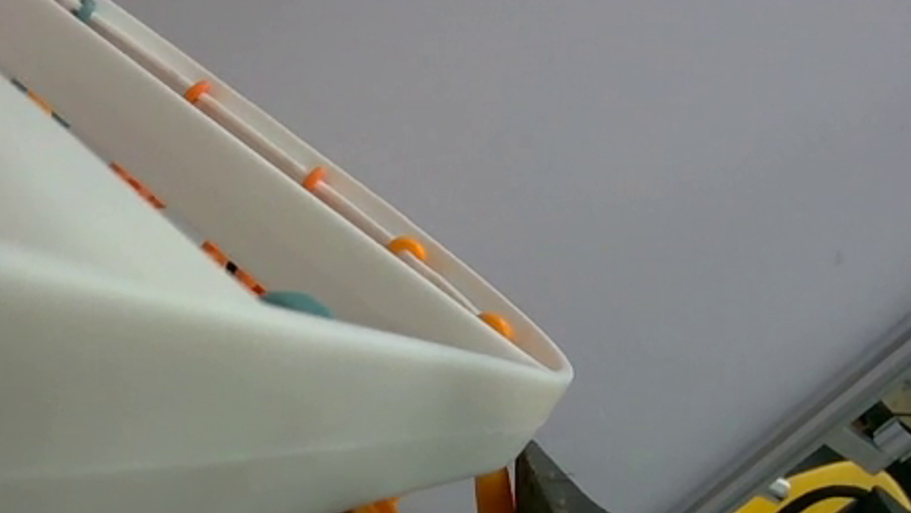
The side offset from the fingertips to the white basket at (36, 399) works out to 3 cm left.
